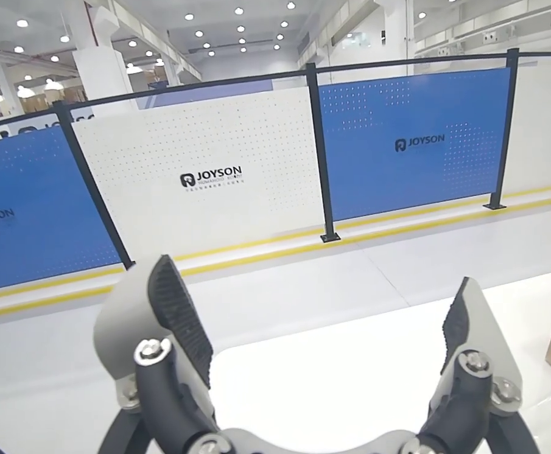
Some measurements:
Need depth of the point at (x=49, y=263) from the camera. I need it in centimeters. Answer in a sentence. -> The range from the camera to the point at (x=49, y=263) is 203.6 cm.
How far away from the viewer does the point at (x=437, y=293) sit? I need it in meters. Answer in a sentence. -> The point at (x=437, y=293) has a depth from the camera of 1.349 m.
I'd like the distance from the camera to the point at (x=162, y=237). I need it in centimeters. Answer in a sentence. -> Measured from the camera, the point at (x=162, y=237) is 213.9 cm away.
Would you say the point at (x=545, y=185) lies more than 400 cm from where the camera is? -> No
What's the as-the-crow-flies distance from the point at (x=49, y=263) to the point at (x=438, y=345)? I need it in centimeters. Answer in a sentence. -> The 3D distance between the point at (x=49, y=263) and the point at (x=438, y=345) comes to 239.8 cm.
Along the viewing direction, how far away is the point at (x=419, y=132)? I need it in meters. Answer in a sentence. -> From the viewpoint of this photo, the point at (x=419, y=132) is 1.975 m away.
